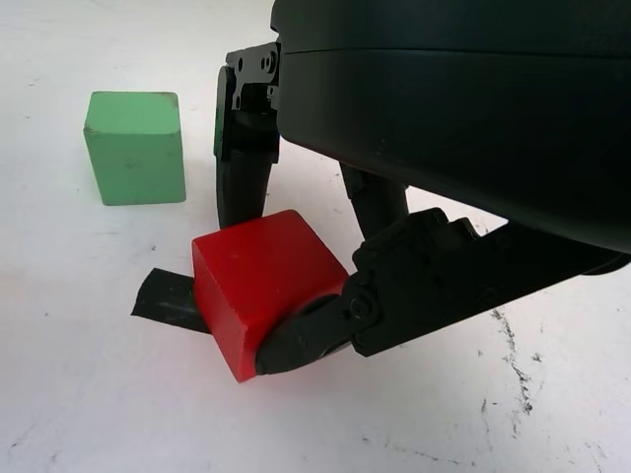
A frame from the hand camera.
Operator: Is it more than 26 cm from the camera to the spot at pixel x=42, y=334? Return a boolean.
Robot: False
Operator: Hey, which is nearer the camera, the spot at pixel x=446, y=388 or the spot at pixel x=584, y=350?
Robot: The spot at pixel x=446, y=388
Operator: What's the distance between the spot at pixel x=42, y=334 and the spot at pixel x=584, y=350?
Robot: About 26.1 cm
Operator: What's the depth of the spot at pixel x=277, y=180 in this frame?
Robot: About 25.2 cm
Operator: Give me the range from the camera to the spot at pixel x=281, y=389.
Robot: About 16.4 cm
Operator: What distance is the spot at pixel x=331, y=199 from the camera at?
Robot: About 24.5 cm
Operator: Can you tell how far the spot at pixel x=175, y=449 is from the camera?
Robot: About 14.6 cm
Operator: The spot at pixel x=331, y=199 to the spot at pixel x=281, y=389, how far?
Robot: About 12.3 cm
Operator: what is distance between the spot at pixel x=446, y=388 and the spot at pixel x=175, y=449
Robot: About 11.6 cm
